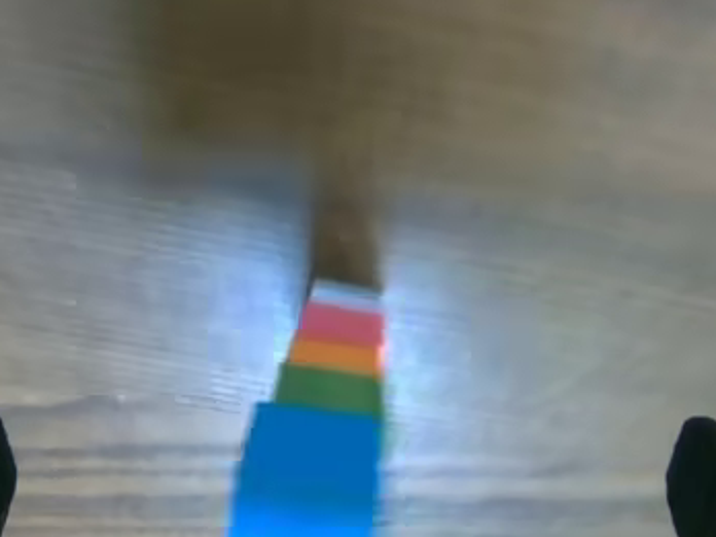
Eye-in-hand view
**Question:** In the actual world, the surface at <17, 155> is how far from the surface at <122, 145>?
**Answer:** Approx. 3.7cm

**Question:** Where along the depth axis is the surface at <1, 38>, counting from the camera?
**Answer:** Approx. 21.9cm

**Question:** Check: the surface at <278, 359> nearer than 61cm to camera?
**Answer:** Yes

**Question:** Please report the distance between the lens and the surface at <568, 315>.
**Answer:** Approx. 24.6cm

**Question:** In this picture, how far from the camera is the surface at <17, 155>?
**Answer:** Approx. 22.8cm

**Question:** Estimate how far from the lens the surface at <122, 145> is.
**Answer:** Approx. 22.8cm

